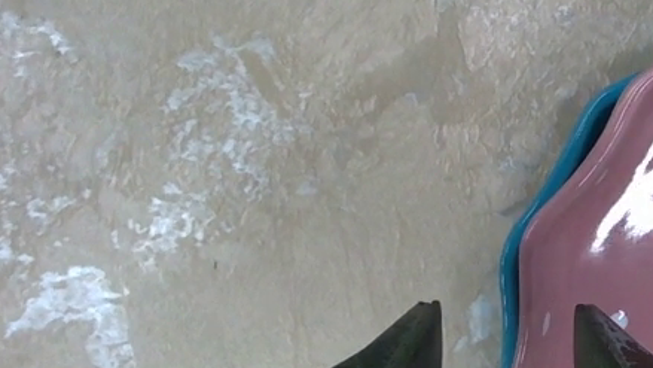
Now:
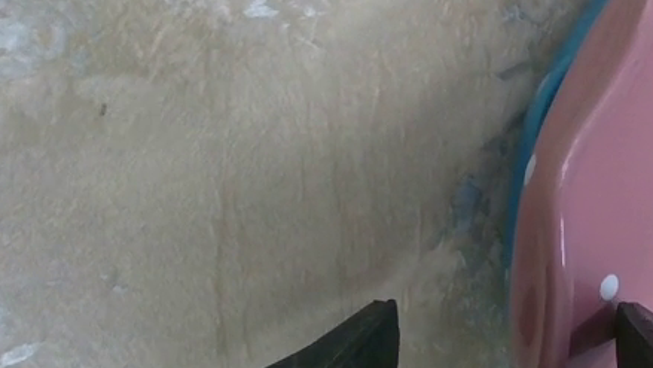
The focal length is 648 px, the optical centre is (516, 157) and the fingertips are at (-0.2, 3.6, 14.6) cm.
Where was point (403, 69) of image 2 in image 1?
[417, 217]
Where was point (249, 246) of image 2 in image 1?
[314, 349]
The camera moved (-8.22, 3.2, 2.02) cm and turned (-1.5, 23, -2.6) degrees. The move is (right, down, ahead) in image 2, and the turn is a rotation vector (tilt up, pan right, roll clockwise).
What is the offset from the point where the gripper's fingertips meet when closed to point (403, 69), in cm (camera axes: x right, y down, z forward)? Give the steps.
In image 1: (417, 217)
Lens distortion: small
Corrected for the turn = (417, 217) rotated by (1.5, -23, 2.6) degrees = (114, 196)
Disparity in x = 114 - 403 = -289 px
Pixels from centre = 114 - 516 = -402 px
Depth = (focal length × move right - pixels from centre × move ahead) / disparity = (648 × (-8.22) - (-402) × 2.02) / (-289) = (-5326.56 - (-812.04)) / (-289) = -4514.52 / (-289) = 15.6 cm
Right of the camera = (x - centre x) × depth / focal length = (403 - 516) × 15.6 / 648 = -2.7 cm
Down from the camera = (y - centre y) × depth / focal length = (69 - 157) × 15.6 / 648 = -2.1 cm
From the fingertips = (right, down, depth) - fingertips = (-2.7, -2.1, 15.6) - (-0.2, 3.6, 14.6) = (-2.5, -5.7, 1.0) cm
If I closed now, would that point be between the fingertips? no
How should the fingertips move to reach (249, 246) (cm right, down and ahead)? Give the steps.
In image 1: (314, 349)
Lens distortion: small
Corrected for the turn = (314, 349) rotated by (1.5, -23, 2.6) degrees = (-42, 358)
Disparity in x = -42 - 249 = -291 px
Pixels from centre = -42 - 516 = -558 px
Depth = (focal length × move right - pixels from centre × move ahead) / disparity = (648 × (-8.22) - (-558) × 2.02) / (-291) = (-5326.56 - (-1127.16)) / (-291) = -4199.4 / (-291) = 14.4 cm
Right of the camera = (x - centre x) × depth / focal length = (249 - 516) × 14.4 / 648 = -5.9 cm
Down from the camera = (y - centre y) × depth / focal length = (246 - 157) × 14.4 / 648 = 2.0 cm
From the fingertips = (right, down, depth) - fingertips = (-5.9, 2.0, 14.4) - (-0.2, 3.6, 14.6) = (-5.7, -1.6, -0.2) cm
If I closed now, would that point be between the fingertips? no
